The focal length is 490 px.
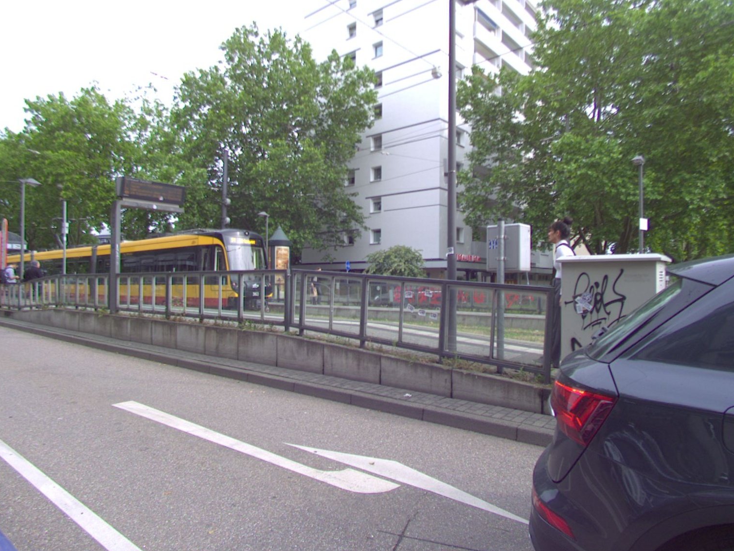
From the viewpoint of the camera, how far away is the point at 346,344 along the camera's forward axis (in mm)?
6464

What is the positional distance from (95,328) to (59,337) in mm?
1100

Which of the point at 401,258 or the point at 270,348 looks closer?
the point at 270,348

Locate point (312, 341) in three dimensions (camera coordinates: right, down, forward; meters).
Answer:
(-0.76, 0.89, 6.71)

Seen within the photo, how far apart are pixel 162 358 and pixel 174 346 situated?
2.09ft

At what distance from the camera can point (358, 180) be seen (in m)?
45.0

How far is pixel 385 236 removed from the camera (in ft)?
140

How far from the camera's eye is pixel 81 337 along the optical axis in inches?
444

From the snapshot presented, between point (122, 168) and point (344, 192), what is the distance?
23142 mm

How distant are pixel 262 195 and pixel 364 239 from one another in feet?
34.8

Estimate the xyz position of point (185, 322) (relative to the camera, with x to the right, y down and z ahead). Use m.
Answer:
(-3.40, 0.87, 9.04)

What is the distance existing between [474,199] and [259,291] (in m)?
30.5

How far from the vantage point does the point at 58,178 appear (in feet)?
131

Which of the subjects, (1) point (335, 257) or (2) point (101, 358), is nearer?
(2) point (101, 358)

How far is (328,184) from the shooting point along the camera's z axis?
41963 millimetres

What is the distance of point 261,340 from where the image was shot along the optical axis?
7.47 meters

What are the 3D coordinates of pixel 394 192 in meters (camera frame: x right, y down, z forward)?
(2.36, -7.08, 42.40)

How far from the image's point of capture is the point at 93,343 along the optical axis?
10.5m

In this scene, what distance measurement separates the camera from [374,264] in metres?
35.4

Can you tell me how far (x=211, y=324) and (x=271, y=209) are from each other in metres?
29.8

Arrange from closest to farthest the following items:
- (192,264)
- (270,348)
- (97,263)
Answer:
1. (270,348)
2. (192,264)
3. (97,263)

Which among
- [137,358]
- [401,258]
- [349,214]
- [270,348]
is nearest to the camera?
[270,348]

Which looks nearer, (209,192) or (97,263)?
(97,263)
